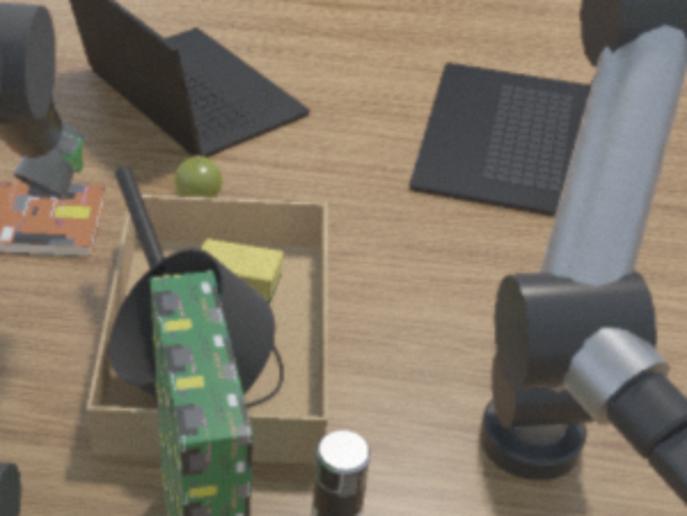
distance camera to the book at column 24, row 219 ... 1.51m.
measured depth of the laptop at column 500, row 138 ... 1.74m.
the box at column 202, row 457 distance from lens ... 0.88m.
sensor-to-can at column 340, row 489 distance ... 1.09m.
